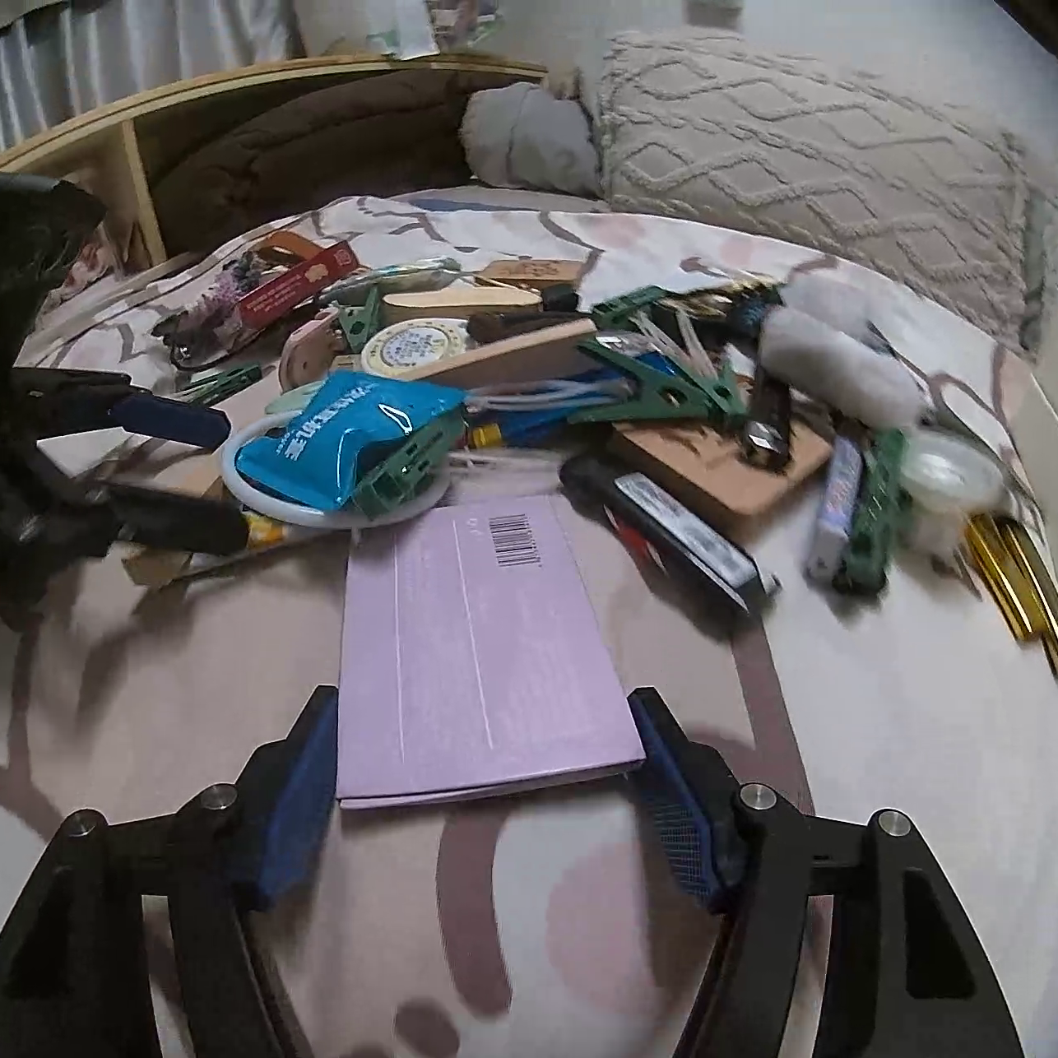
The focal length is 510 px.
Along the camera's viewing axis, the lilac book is 4 inches out.
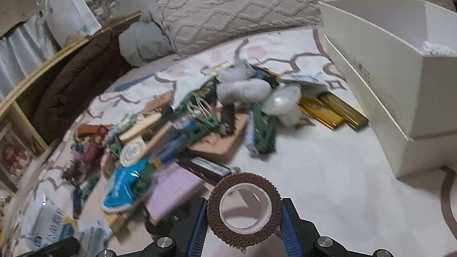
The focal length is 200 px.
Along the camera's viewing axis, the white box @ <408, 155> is 5 inches out.
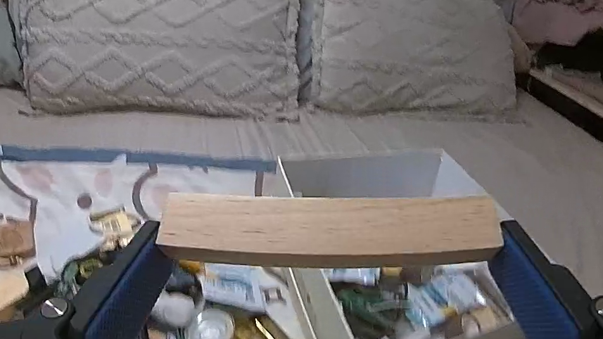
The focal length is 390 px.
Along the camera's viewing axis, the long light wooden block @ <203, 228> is 4 inches out.
